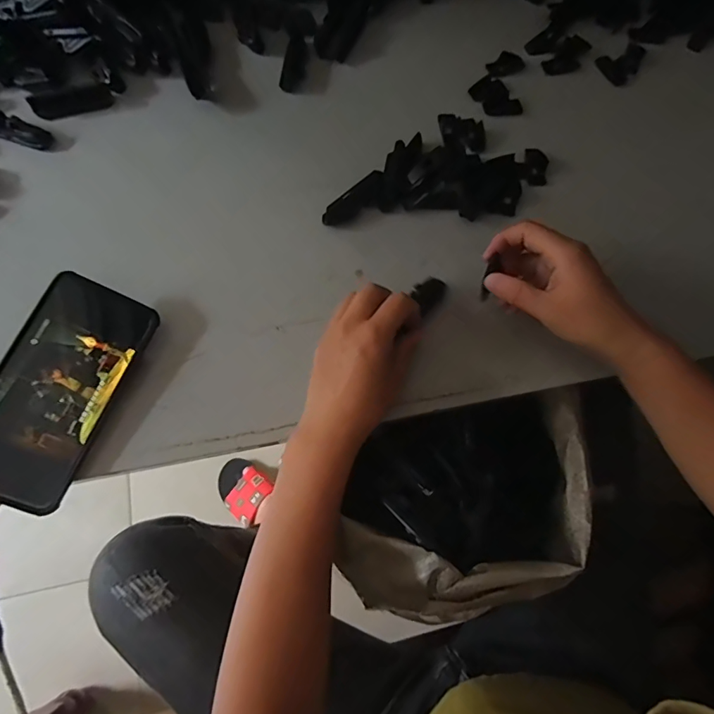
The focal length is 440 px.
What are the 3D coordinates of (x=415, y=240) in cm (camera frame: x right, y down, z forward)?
(5.5, -11.0, 41.9)

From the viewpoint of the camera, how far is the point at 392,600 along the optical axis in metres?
0.416

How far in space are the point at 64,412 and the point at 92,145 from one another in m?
0.270

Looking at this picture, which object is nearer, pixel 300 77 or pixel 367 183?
pixel 367 183

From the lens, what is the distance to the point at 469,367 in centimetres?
37.7

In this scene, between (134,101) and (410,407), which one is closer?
(410,407)

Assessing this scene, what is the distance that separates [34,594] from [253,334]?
0.774 meters

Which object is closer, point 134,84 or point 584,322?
point 584,322

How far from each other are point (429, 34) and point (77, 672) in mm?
1136

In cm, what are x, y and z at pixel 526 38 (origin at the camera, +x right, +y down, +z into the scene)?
(19.3, -36.3, 50.6)

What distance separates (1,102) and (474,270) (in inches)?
19.47

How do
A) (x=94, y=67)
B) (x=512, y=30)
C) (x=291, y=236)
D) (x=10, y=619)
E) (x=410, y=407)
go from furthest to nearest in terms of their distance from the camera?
(x=10, y=619) > (x=512, y=30) > (x=94, y=67) > (x=291, y=236) > (x=410, y=407)

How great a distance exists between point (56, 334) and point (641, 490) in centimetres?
63.4

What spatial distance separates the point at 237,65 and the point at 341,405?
39.7 cm

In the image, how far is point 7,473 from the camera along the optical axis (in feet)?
1.041

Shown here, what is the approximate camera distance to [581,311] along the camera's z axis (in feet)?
1.067

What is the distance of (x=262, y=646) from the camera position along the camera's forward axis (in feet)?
0.849

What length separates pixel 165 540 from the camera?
1.466 ft

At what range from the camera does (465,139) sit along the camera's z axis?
0.455m

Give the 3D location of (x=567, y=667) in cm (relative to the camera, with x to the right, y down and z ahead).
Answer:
(20.1, 29.8, 42.5)

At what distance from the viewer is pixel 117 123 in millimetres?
442

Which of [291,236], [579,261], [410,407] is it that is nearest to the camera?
[579,261]

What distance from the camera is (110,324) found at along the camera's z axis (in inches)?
13.77
